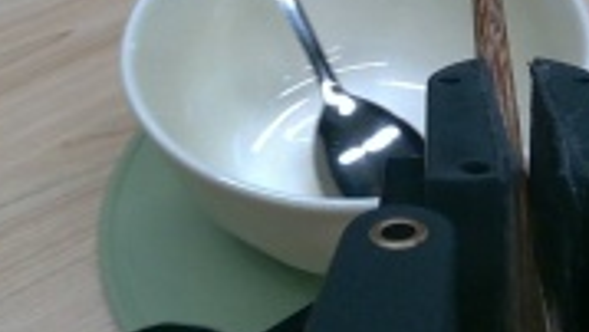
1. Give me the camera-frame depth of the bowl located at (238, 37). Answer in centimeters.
around 23.0 cm
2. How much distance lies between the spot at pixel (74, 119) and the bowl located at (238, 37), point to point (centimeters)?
around 7.6 cm
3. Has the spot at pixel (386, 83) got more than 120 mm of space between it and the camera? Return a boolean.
true
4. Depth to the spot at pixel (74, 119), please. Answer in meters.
around 0.272 m
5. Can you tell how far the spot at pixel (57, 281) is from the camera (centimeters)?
around 23.0 cm
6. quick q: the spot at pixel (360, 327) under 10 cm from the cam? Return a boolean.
true
